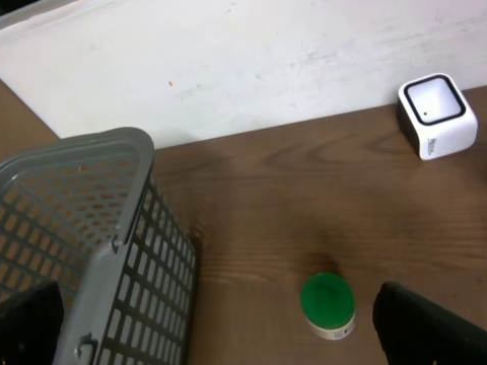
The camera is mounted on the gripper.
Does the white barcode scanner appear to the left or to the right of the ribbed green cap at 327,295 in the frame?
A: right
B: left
A
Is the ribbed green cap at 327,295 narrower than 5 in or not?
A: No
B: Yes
B
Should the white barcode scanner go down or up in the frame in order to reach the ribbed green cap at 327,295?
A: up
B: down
B
